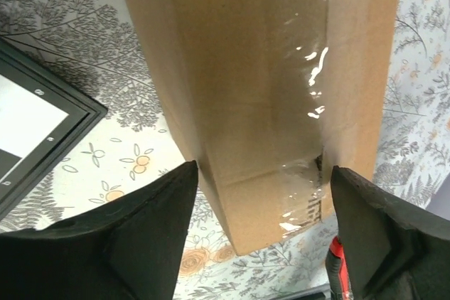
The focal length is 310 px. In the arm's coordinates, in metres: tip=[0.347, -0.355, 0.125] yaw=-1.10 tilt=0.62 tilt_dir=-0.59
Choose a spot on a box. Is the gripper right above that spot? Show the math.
Box: pixel (266, 43)
Going straight down, the gripper lands at: (266, 171)
Gap right in the picture ≈ -0.009 m
Gap up in the picture ≈ 0.068 m
Picture right, in the arm's axes = (cos(yaw), sin(yaw)) = (cos(-1.10), sin(-1.10)) = (0.454, -0.891)
Picture up, in the arm's axes = (-sin(yaw), cos(yaw)) = (0.891, 0.454)
Move = gap right × picture right + gap up × picture up = -0.009 × (0.454, -0.891) + 0.068 × (0.891, 0.454) = (0.057, 0.039) m
Goal = tip + move = (0.347, -0.355) + (0.057, 0.039) = (0.404, -0.316) m
Length of the move = √(0.057² + 0.039²) = 0.069 m
Lined up (within 0.02 m)? 0.069 ≥ 0.02, so no
